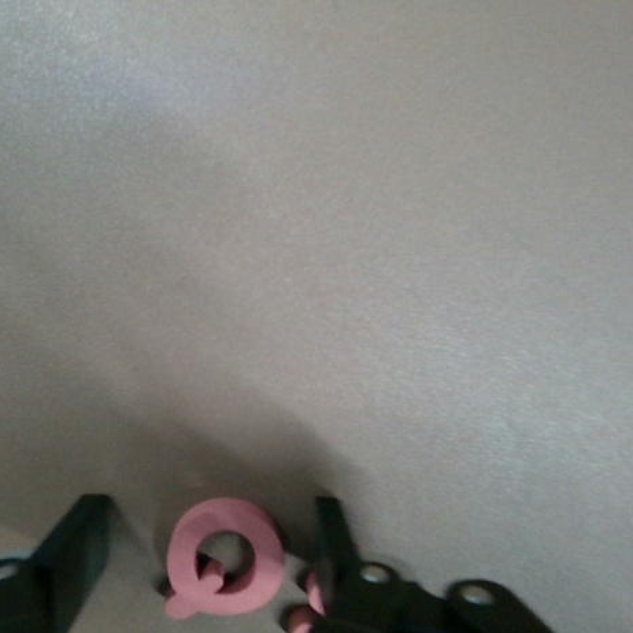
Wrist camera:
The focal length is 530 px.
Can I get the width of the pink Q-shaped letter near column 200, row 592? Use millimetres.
32 millimetres

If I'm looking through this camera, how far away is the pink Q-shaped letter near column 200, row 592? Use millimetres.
146 millimetres

